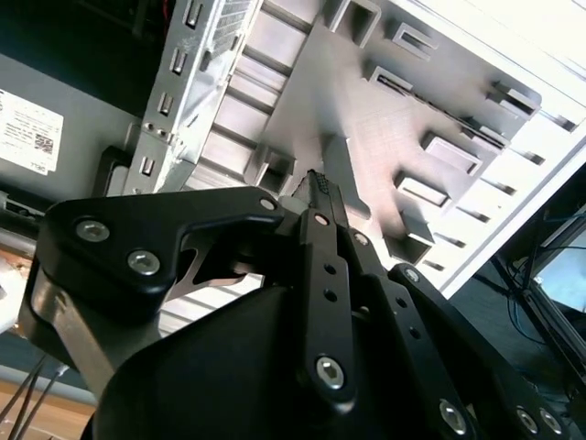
Query: Which is further off, point (572, 236) or point (457, 329)?
Result: The more distant is point (572, 236).
Query: What's the distance from my viewpoint to point (202, 14)?
Result: Approximately 15.6 cm.
Query: For this image, determine the depth of point (490, 177).
Result: 37.8 cm from the camera.
Query: Who's closer to the camera, point (220, 82) or point (488, 283)?
Result: Closer: point (220, 82)
Query: please estimate depth for point (62, 166)
Result: Close to 21.3 cm.
Query: how far is it point (488, 283) to point (457, 329)
Result: Estimated: 143.7 cm.
